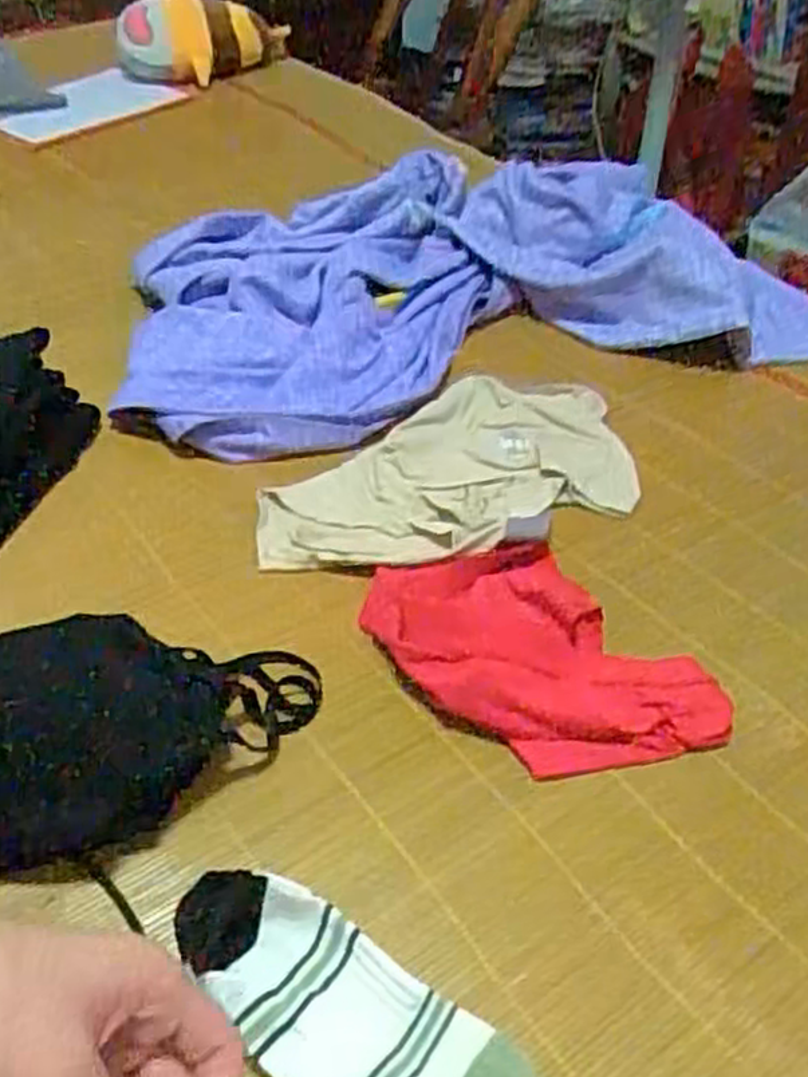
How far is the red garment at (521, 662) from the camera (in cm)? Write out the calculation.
Opposite edges: (371, 582), (731, 735)
True size ~ 25.0 cm
Size in pixels = sqrt((731 - 371)**2 + (735 - 582)**2) = 391 px
Focal length ~ 980 px
Distance = focal length * true size / size in pixels = 980 * 25.0 / 391 = 62.7 cm
